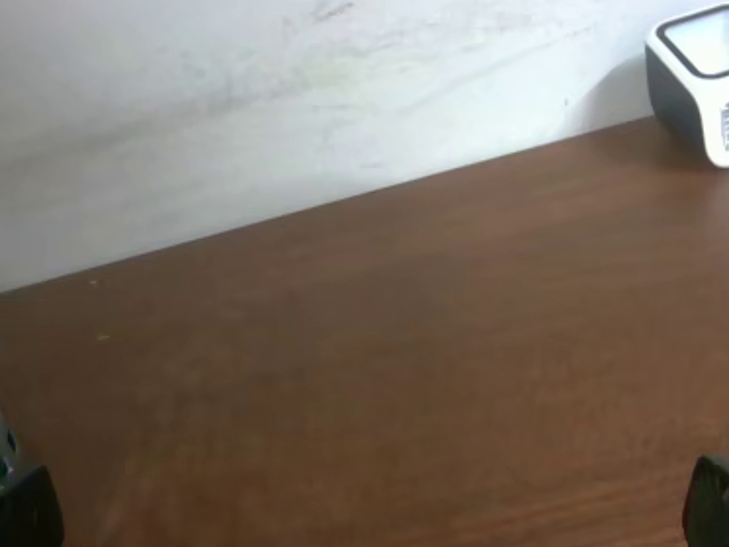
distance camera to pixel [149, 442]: 15.8in
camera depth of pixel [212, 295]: 21.6in
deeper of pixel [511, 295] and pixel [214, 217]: Pixel [214, 217]
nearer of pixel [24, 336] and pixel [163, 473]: Pixel [163, 473]
